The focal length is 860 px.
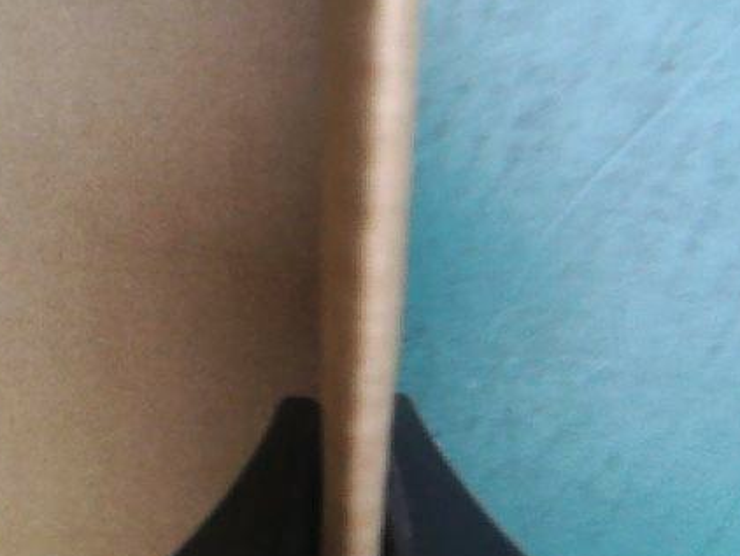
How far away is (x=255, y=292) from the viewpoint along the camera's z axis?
18.3cm

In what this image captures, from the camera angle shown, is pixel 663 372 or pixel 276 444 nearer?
pixel 276 444

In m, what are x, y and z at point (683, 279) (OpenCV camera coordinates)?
(0.068, 0.000, 0.192)

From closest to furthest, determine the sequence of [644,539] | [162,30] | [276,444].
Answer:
[276,444] < [162,30] < [644,539]

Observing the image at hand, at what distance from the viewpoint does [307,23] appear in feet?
0.553

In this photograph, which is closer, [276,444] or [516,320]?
[276,444]

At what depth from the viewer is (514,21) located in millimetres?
177

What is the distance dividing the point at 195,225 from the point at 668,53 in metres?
0.104

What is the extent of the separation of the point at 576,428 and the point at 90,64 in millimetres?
131

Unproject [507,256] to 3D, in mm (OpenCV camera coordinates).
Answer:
(30, -5, 190)

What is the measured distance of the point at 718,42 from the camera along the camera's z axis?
0.179m

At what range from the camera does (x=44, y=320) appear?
185mm

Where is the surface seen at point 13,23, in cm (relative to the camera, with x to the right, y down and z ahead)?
(-7.0, -5.0, 16.7)

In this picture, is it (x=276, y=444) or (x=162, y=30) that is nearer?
(x=276, y=444)

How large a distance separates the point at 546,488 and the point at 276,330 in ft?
0.239

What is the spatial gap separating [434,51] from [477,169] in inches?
1.04

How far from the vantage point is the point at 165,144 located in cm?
17.4

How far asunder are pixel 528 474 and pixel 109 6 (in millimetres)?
136

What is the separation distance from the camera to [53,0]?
16.6 centimetres

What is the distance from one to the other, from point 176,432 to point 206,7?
9.1cm

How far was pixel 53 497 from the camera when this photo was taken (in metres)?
0.196

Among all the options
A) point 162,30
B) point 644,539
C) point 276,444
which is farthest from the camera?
point 644,539

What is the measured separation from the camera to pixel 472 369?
0.197 metres
